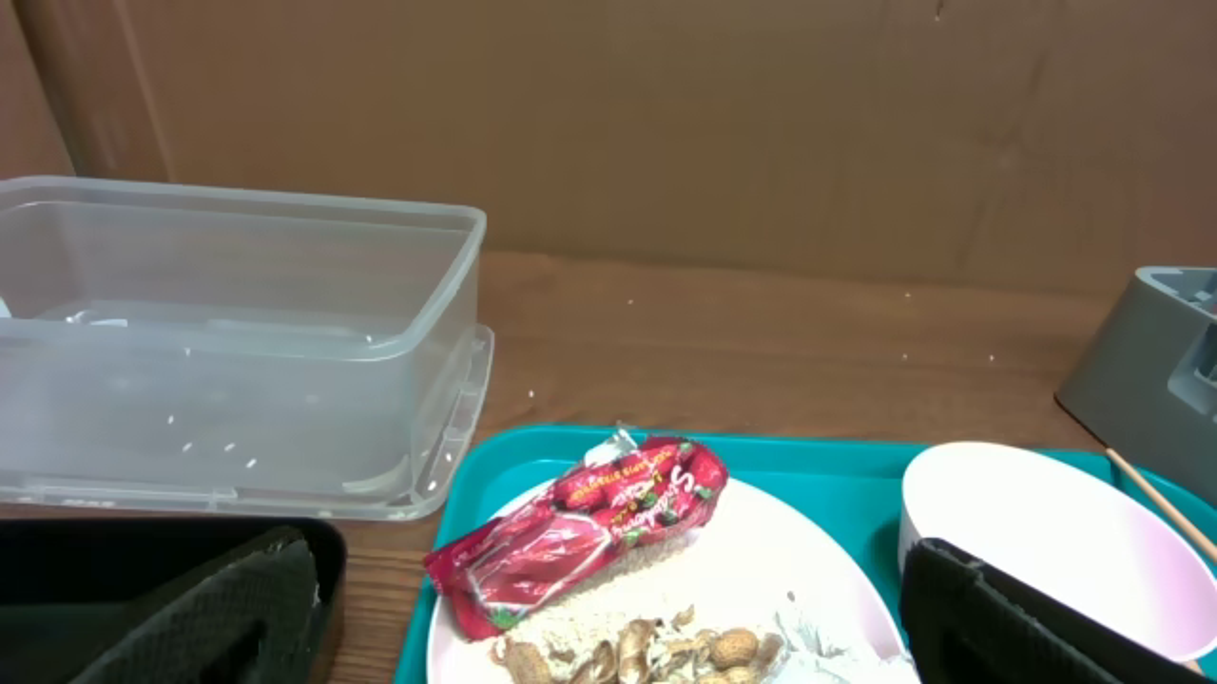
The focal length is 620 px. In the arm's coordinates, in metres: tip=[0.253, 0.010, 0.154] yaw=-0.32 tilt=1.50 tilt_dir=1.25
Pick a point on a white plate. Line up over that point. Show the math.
White plate: at (805, 567)
Going straight down, the gripper lands: below the image
Error right in the image ≈ 0.103 m
Error up in the image ≈ 0.130 m
Image right, in the arm's axes = (cos(yaw), sin(yaw)) = (cos(-0.32), sin(-0.32)) = (0.949, -0.315)
Image up, in the arm's axes = (-sin(yaw), cos(yaw)) = (0.315, 0.949)
Move = error right × image right + error up × image up = 0.103 × (0.949, -0.315) + 0.130 × (0.315, 0.949) = (0.139, 0.091) m
Goal = tip + move = (0.253, 0.010) + (0.139, 0.091) = (0.392, 0.101) m
Distance to move = √(0.139² + 0.091²) = 0.166 m
Lined up already (within 0.02 m)? 0.166 ≥ 0.02, so no
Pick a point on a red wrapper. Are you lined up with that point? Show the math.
Red wrapper: at (628, 502)
Going straight down, the gripper lands: below the image
Error right in the image ≈ 0.020 m
Error up in the image ≈ 0.141 m
Image right, in the arm's axes = (cos(yaw), sin(yaw)) = (cos(-0.32), sin(-0.32)) = (0.949, -0.315)
Image up, in the arm's axes = (-sin(yaw), cos(yaw)) = (0.315, 0.949)
Move = error right × image right + error up × image up = 0.020 × (0.949, -0.315) + 0.141 × (0.315, 0.949) = (0.063, 0.128) m
Goal = tip + move = (0.253, 0.010) + (0.063, 0.128) = (0.316, 0.138) m
Distance to move = √(0.063² + 0.128²) = 0.143 m
Lined up (within 0.02 m)? 0.143 ≥ 0.02, so no
